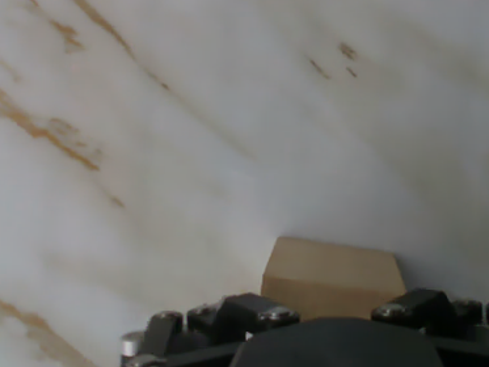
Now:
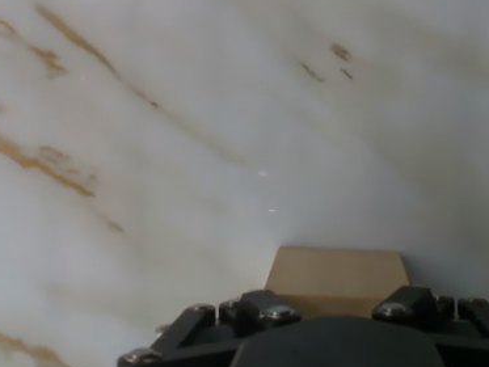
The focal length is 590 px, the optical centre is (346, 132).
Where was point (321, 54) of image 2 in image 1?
[330, 51]
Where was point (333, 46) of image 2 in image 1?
[341, 45]
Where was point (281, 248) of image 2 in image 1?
[279, 238]
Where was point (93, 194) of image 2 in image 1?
[98, 168]
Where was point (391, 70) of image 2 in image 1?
[395, 72]
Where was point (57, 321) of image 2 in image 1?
[51, 289]
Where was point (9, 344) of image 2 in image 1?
[2, 308]
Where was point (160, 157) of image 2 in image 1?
[166, 138]
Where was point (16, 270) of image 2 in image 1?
[16, 236]
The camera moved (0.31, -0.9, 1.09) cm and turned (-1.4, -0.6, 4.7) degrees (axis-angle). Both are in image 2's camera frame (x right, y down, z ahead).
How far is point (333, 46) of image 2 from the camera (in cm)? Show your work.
In image 1: (341, 45)
Lens distortion: small
Without the rotation = (341, 45) rotated by (1.4, 0.6, -4.7) degrees = (339, 31)
Disparity in y = 31 - 46 = -15 px
Pixels from centre = 31 - 132 = -101 px
Depth = (focal length * move down - pixels from centre * move ahead) / disparity = (590 * (-0.9) - (-101) * 1.09) / (-15) = (-531 - (-110.09)) / (-15) = -420.91 / (-15) = 28.1 cm
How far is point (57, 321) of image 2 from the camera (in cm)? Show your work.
In image 1: (51, 289)
Lens distortion: small
Without the rotation = (51, 289) rotated by (1.4, 0.6, -4.7) degrees = (74, 296)
Disparity in y = 296 - 321 = -25 px
Pixels from centre = 296 - 132 = 164 px
Depth = (focal length * move down - pixels from centre * move ahead) / disparity = (590 * (-0.9) - 164 * 1.09) / (-25) = (-531 - 178.76) / (-25) = -709.76 / (-25) = 28.4 cm
